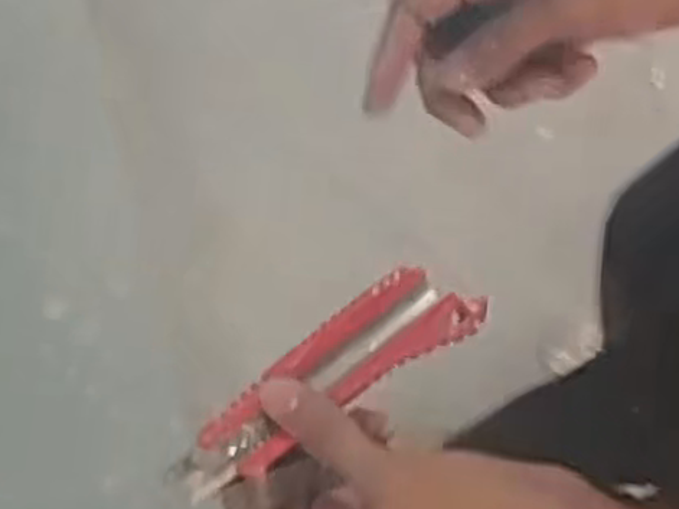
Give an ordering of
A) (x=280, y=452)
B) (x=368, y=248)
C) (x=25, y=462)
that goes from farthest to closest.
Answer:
(x=368, y=248) → (x=25, y=462) → (x=280, y=452)

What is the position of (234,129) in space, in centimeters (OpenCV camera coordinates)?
(-14.9, -17.7, 142.0)

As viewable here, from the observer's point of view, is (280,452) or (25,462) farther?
(25,462)

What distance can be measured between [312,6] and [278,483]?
3.706ft

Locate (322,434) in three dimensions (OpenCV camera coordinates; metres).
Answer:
(-0.007, 0.068, 0.390)

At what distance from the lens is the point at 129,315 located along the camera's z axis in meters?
1.276

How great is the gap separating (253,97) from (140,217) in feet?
0.790

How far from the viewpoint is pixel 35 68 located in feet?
4.679

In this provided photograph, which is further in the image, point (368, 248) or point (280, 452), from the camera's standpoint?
point (368, 248)

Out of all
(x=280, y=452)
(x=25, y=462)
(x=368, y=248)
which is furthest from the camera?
(x=368, y=248)

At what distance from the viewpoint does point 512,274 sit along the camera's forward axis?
4.322 feet

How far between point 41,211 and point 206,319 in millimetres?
270

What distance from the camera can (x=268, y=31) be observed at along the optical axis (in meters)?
1.451

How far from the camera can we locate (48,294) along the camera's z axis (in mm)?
1260

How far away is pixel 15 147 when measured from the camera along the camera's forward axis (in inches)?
53.71

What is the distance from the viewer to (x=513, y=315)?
1.293m

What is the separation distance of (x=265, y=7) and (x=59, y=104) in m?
0.329

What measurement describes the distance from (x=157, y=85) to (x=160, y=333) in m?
0.373

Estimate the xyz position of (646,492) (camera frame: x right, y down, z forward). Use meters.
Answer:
(0.170, 0.133, 0.598)

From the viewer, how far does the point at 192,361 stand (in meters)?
1.254

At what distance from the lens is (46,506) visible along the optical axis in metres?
1.191

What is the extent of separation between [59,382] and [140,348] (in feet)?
0.358
